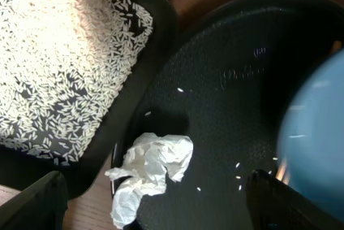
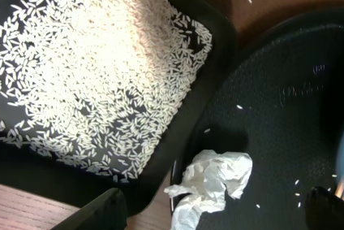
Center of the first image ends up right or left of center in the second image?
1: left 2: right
2
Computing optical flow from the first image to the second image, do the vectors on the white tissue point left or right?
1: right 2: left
1
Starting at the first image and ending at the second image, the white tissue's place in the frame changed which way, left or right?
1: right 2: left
1
